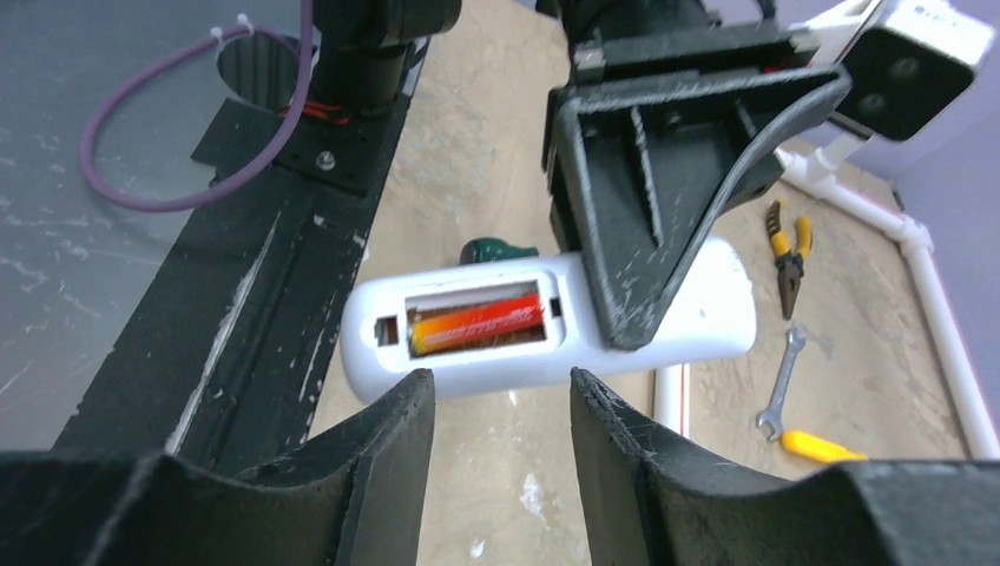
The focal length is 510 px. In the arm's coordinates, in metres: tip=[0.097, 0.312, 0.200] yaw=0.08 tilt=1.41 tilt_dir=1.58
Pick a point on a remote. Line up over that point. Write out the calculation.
Remote: pixel (544, 320)
Going straight down, the gripper lands at: (386, 498)
Gap right in the picture ≈ 0.015 m
Gap up in the picture ≈ 0.024 m
Picture right, in the arm's axes = (cos(yaw), sin(yaw)) = (cos(0.08), sin(0.08)) = (0.997, 0.080)
Picture up, in the arm's axes = (-sin(yaw), cos(yaw)) = (-0.080, 0.997)
Move = gap right × picture right + gap up × picture up = 0.015 × (0.997, 0.080) + 0.024 × (-0.080, 0.997) = (0.013, 0.025) m
New position = tip + move = (0.097, 0.312) + (0.013, 0.025) = (0.110, 0.337) m
Distance to move = √(0.013² + 0.025²) = 0.028 m
Lined up before the move (within 0.02 m)? 0.028 ≥ 0.02, so no
